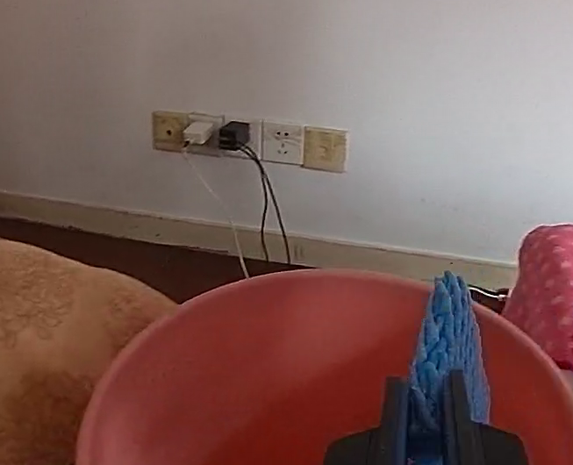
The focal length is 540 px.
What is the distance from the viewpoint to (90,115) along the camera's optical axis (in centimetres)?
118.4

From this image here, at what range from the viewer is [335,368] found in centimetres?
31.9

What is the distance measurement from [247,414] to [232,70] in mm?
836

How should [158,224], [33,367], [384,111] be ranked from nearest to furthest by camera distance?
1. [33,367]
2. [384,111]
3. [158,224]

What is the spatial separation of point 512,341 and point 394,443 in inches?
7.12

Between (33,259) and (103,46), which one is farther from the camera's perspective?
(103,46)

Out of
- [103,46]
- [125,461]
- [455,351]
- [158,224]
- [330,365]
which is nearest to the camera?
[455,351]

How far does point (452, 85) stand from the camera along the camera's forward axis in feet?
2.99

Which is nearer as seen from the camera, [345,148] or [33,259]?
[33,259]

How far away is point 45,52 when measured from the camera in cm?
114.3

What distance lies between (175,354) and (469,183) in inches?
33.04

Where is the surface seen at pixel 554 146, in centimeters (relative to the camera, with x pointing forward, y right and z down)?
(90.0, 48.7, -16.6)

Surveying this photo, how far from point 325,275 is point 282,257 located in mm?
896

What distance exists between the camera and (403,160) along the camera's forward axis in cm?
101.2

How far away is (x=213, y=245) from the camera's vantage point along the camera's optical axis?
1244 millimetres

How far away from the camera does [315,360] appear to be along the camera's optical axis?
0.32 meters

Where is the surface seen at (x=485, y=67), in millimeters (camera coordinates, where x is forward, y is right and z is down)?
(875, 340, -295)

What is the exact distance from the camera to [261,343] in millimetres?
305

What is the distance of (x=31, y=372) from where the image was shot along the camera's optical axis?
258mm

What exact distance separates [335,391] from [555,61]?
2.539ft

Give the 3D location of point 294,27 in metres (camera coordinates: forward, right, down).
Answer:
(0.951, 0.001, -0.376)

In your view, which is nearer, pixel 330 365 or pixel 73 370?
pixel 73 370

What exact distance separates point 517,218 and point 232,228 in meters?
0.61
